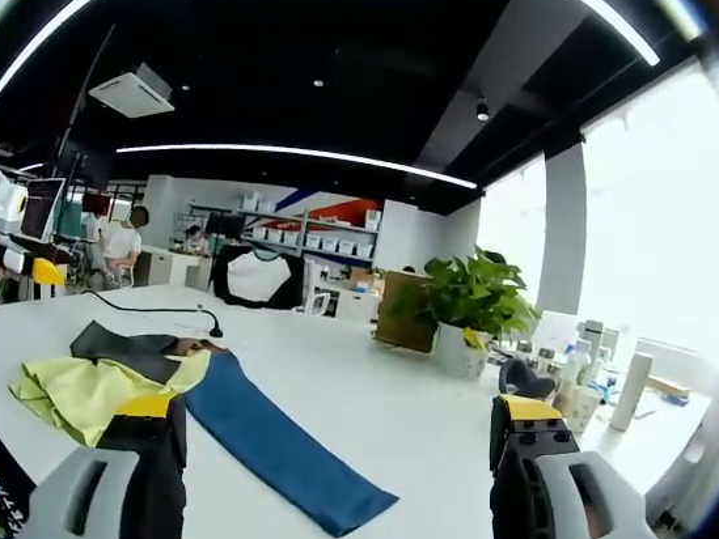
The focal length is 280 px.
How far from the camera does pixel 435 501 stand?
0.701 ft

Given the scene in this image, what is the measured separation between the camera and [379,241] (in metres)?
5.340

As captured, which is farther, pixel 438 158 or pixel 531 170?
pixel 438 158

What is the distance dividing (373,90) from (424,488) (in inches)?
128.04

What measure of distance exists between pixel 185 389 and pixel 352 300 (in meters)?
2.735

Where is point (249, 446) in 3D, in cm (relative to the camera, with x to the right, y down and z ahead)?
(-12.6, 21.0, 25.7)

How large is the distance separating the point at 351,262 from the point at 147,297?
176.73 inches

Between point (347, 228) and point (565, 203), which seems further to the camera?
point (347, 228)

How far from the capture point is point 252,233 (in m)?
5.182

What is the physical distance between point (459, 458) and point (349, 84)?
321.2cm

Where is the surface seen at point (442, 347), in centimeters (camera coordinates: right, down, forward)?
(24.4, 22.6, 76.3)

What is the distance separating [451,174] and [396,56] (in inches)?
98.33

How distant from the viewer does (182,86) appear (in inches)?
80.59

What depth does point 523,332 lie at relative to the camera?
0.691m

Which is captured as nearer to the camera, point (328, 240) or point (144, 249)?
point (144, 249)

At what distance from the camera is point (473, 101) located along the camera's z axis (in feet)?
7.089

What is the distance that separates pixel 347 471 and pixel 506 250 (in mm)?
3539

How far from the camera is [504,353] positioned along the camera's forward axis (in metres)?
0.996

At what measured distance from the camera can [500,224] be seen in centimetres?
343.5

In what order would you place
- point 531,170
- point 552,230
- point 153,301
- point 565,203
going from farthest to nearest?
point 531,170 > point 552,230 > point 565,203 > point 153,301

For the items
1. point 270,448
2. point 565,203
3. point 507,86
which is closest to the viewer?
point 270,448

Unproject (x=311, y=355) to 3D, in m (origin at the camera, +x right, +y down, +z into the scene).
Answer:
(-0.121, 0.218, 0.669)

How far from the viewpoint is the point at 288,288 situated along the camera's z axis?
4.179ft
